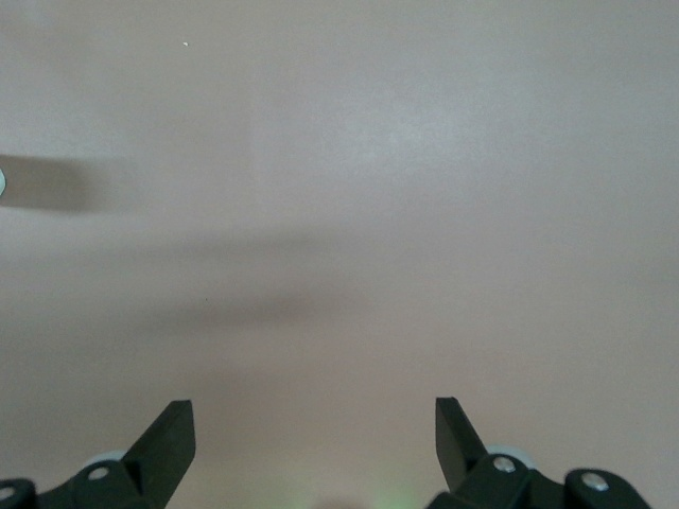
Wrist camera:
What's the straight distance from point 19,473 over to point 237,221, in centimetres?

56.7

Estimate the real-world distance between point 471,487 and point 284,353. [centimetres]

56.4

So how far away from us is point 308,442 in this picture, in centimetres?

67.2

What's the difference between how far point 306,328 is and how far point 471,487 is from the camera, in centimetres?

53.4

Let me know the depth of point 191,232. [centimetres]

60.6

